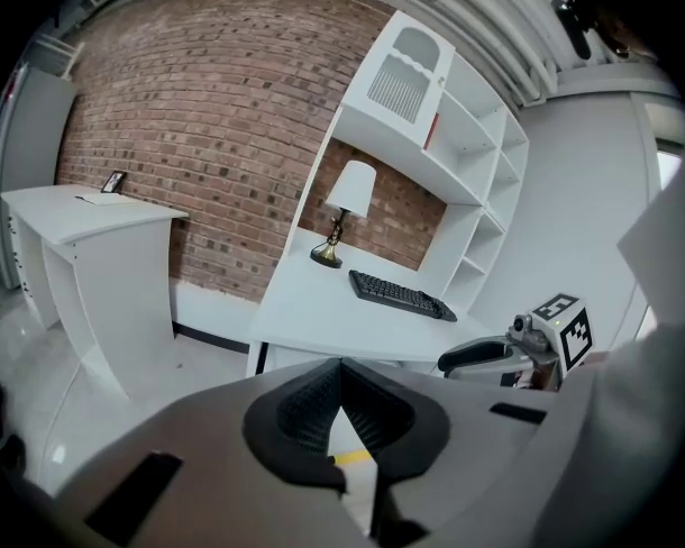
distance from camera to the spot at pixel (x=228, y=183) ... 640 millimeters
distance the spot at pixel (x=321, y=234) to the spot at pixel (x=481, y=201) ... 767 millimeters
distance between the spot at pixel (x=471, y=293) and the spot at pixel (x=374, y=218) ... 689 millimeters
